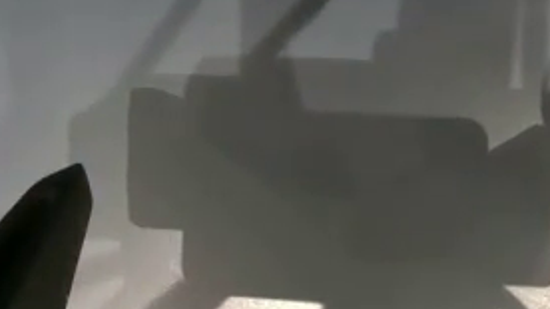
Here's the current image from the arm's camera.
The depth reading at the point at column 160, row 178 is 0.17 meters.
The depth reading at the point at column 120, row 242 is 0.17 meters.
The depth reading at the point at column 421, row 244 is 0.16 meters.
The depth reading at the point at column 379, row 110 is 0.16 meters.
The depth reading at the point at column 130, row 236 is 0.17 meters.
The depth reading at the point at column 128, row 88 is 0.17 meters.
